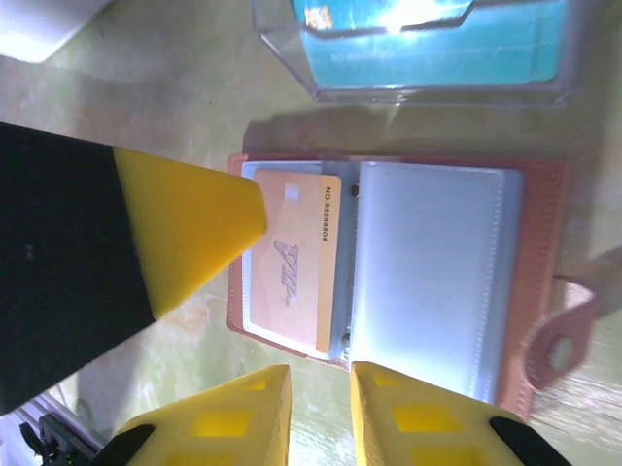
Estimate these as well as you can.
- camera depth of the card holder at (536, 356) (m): 0.101
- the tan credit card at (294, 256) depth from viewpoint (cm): 18.6
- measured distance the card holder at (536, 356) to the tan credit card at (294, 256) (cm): 11.2
